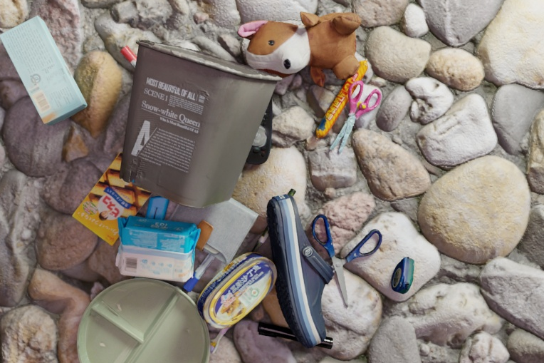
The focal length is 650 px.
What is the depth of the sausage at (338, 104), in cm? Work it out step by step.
Edge pixels: (366, 59), (317, 138)
Actual span parallel to the image plane ≈ 16.1 cm
Span in pixels = sqrt((366 - 317)^2 + (138 - 59)^2) = 93 px
Depth = focal length * actual span / span in pixels = 650 * 16.1 / 93 = 112.5 cm
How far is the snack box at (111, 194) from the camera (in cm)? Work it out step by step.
Edge pixels: (121, 155), (73, 217)
Actual span parallel to the image plane ≈ 13.5 cm
Span in pixels = sqrt((121 - 73)^2 + (217 - 155)^2) = 78 px
Depth = focal length * actual span / span in pixels = 650 * 13.5 / 78 = 112.5 cm
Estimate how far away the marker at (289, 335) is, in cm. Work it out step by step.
Edge pixels: (257, 327), (333, 343)
Actual span parallel to the image plane ≈ 13.4 cm
Span in pixels = sqrt((333 - 257)^2 + (343 - 327)^2) = 78 px
Depth = focal length * actual span / span in pixels = 650 * 13.4 / 78 = 111.7 cm
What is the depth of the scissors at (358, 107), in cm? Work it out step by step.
Edge pixels: (362, 81), (337, 153)
Actual span parallel to the image plane ≈ 13.2 cm
Span in pixels = sqrt((362 - 337)^2 + (153 - 81)^2) = 76 px
Depth = focal length * actual span / span in pixels = 650 * 13.2 / 76 = 112.9 cm
